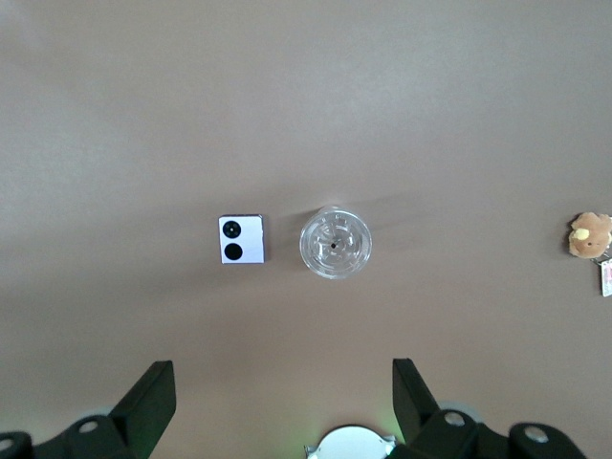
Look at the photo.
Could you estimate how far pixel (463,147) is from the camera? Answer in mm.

Approximately 607 mm.

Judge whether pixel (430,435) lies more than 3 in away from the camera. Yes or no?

Yes.

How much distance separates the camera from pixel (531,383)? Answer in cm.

Approximately 71.1 cm.

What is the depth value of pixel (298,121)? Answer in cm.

Approximately 60.3 cm.

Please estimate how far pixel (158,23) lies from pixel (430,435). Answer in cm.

Approximately 66.4 cm.

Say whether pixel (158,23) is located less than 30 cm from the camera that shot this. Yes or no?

No.

